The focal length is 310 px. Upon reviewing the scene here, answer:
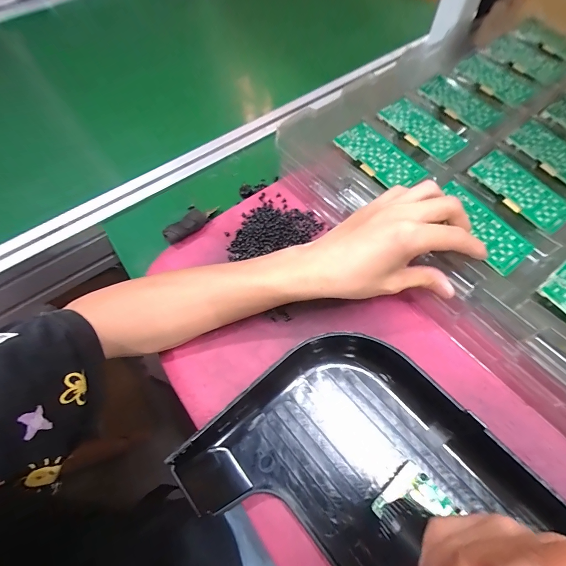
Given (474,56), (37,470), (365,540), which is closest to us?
(365,540)

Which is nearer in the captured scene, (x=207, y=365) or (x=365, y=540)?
(x=365, y=540)

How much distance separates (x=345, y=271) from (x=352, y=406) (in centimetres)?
12.1

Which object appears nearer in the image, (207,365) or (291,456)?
(291,456)

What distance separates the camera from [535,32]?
0.42 meters

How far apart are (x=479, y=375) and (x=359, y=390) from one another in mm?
111

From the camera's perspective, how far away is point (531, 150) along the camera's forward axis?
1.057ft

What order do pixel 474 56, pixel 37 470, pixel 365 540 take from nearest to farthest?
pixel 365 540, pixel 37 470, pixel 474 56

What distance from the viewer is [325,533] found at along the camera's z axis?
230 mm

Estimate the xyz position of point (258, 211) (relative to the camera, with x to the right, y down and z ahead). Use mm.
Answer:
(-29, -84, 369)

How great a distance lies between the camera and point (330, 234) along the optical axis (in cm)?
27.1

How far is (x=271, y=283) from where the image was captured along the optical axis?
0.25 m

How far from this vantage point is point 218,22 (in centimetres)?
90.2

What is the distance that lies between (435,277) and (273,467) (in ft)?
0.67

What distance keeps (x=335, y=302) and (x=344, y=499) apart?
0.534ft

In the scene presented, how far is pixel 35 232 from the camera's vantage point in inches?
15.15

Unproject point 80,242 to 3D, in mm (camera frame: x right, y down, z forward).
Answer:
(-255, -51, 393)

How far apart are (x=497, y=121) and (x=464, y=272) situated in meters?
0.21

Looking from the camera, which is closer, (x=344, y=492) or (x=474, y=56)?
(x=344, y=492)

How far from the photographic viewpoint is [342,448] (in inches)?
10.11

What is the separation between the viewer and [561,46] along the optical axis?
41.4 cm

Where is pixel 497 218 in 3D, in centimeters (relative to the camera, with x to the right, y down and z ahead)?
(19.7, -5.9, 28.8)

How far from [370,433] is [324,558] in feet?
0.30
